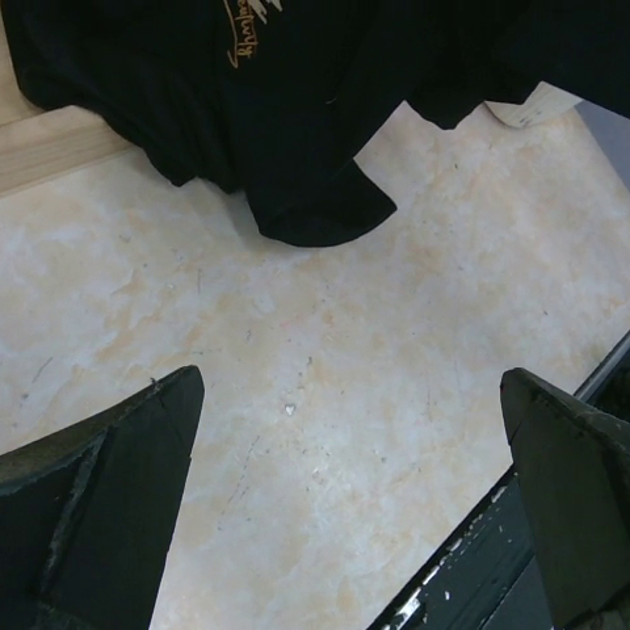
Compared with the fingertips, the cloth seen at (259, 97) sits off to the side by 7 cm left.
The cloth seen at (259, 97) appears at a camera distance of 36 cm.
